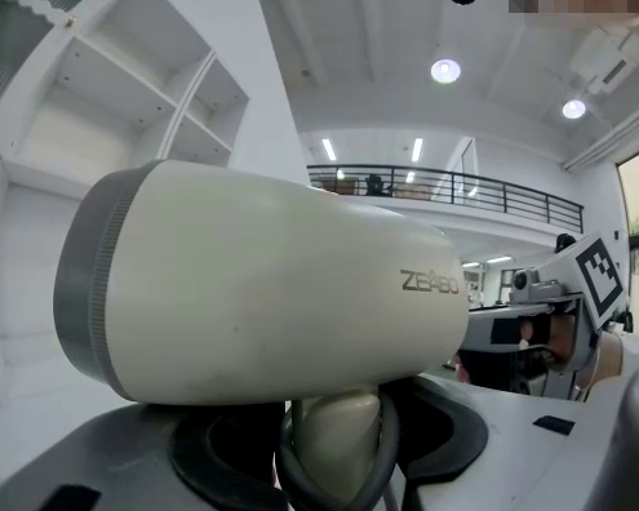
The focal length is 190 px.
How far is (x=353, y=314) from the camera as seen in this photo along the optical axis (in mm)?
64

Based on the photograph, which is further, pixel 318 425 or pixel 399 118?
pixel 399 118

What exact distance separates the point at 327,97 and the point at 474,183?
12.663 ft

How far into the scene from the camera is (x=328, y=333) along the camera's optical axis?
60 millimetres

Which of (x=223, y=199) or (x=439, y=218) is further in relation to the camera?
(x=439, y=218)

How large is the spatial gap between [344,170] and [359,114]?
1.40 metres

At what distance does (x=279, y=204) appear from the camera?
0.07 metres

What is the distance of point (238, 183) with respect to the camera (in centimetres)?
6.5

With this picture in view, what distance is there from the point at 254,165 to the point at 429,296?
1408 mm

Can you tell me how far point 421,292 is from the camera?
0.07m

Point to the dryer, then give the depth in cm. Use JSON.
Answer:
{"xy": [254, 283], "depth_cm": 5.5}

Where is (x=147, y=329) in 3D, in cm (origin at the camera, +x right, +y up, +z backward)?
(-4.8, -2.0, -4.2)

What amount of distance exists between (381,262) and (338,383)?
0.05m

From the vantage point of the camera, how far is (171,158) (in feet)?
2.27

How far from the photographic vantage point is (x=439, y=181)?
387.9cm

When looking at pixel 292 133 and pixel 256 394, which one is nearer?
pixel 256 394

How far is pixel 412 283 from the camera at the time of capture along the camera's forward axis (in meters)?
0.07

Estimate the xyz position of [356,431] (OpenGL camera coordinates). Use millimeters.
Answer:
(15, -71, -60)
